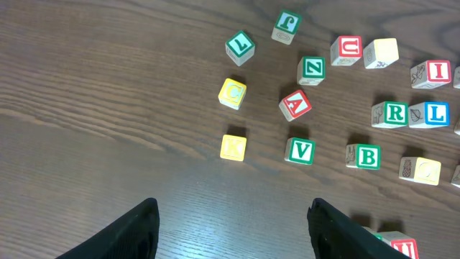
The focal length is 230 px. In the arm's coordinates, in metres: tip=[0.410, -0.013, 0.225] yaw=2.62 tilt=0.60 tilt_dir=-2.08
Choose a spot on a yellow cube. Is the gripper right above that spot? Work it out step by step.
Yellow cube: pixel (232, 150)
Where the gripper would land: (232, 178)
Offset right in the image: about 0.001 m
Offset up in the image: about 0.037 m
Image right, in the arm's axes = (cos(yaw), sin(yaw)) = (cos(2.62), sin(2.62)) = (-0.867, 0.498)
Image up, in the arm's axes = (-sin(yaw), cos(yaw)) = (-0.498, -0.867)
Move = offset right * image right + offset up * image up = 0.001 * (-0.867, 0.498) + 0.037 * (-0.498, -0.867) = (-0.019, -0.032) m
New position = tip + move = (0.410, -0.013) + (-0.019, -0.032) = (0.391, -0.045) m
Length of the move = sqrt((-0.019)^2 + (-0.032)^2) = 0.037 m
Lined up (within 0.02 m)? 0.037 >= 0.02, so no
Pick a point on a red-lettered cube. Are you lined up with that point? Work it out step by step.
Red-lettered cube: pixel (295, 104)
Where the gripper would land: (232, 178)
Offset right in the image: about 0.081 m
Offset up in the image: about 0.096 m
Image right, in the arm's axes = (cos(yaw), sin(yaw)) = (cos(2.62), sin(2.62)) = (-0.867, 0.498)
Image up, in the arm's axes = (-sin(yaw), cos(yaw)) = (-0.498, -0.867)
Move = offset right * image right + offset up * image up = 0.081 * (-0.867, 0.498) + 0.096 * (-0.498, -0.867) = (-0.118, -0.043) m
New position = tip + move = (0.410, -0.013) + (-0.118, -0.043) = (0.292, -0.056) m
Length of the move = sqrt((-0.118)^2 + (-0.043)^2) = 0.126 m
Lined up (within 0.02 m)? 0.126 >= 0.02, so no
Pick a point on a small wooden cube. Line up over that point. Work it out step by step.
Small wooden cube: pixel (381, 52)
Where the gripper would land: (232, 178)
Offset right in the image: about 0.197 m
Offset up in the image: about 0.167 m
Image right, in the arm's axes = (cos(yaw), sin(yaw)) = (cos(2.62), sin(2.62)) = (-0.867, 0.498)
Image up, in the arm's axes = (-sin(yaw), cos(yaw)) = (-0.498, -0.867)
Move = offset right * image right + offset up * image up = 0.197 * (-0.867, 0.498) + 0.167 * (-0.498, -0.867) = (-0.254, -0.047) m
New position = tip + move = (0.410, -0.013) + (-0.254, -0.047) = (0.156, -0.060) m
Length of the move = sqrt((-0.254)^2 + (-0.047)^2) = 0.258 m
Lined up before moving (within 0.02 m)? 0.258 >= 0.02, so no
